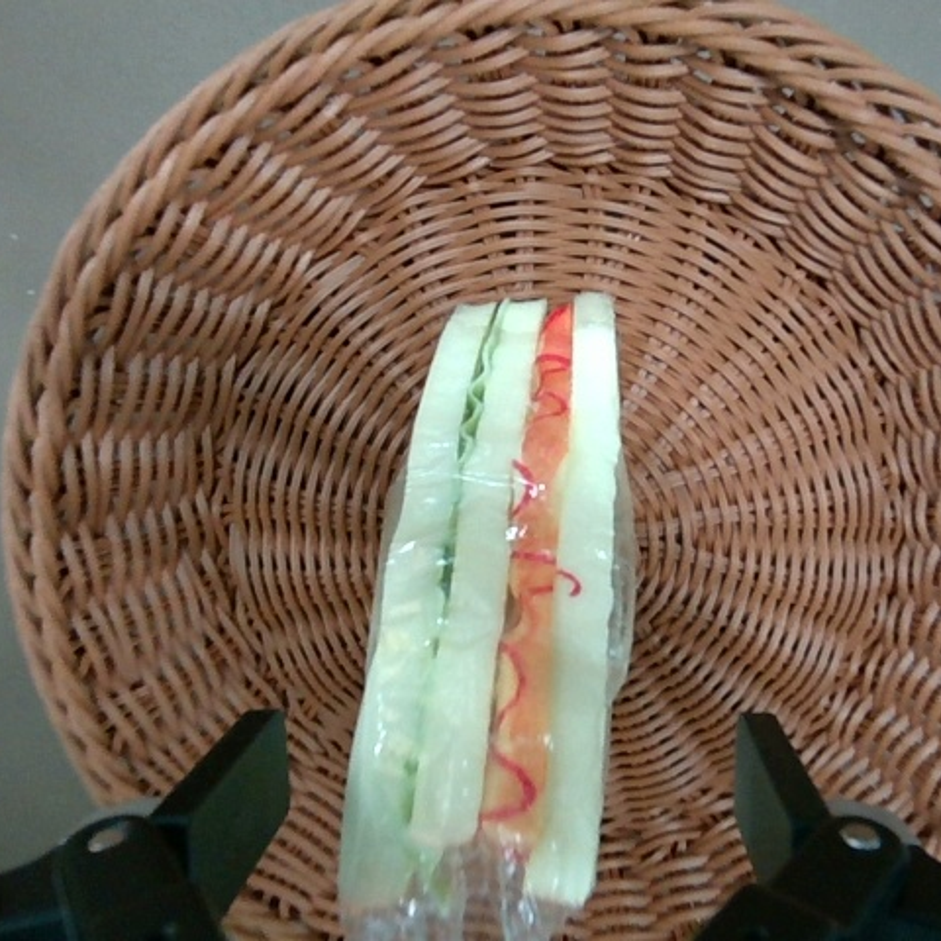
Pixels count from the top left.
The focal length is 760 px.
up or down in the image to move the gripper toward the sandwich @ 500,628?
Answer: Up.
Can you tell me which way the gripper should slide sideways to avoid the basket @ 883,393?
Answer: Left.
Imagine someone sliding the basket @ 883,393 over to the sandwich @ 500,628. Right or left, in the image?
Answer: Left.
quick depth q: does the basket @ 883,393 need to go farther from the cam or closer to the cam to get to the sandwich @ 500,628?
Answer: Closer.
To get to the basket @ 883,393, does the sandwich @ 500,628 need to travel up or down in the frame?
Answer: Up.
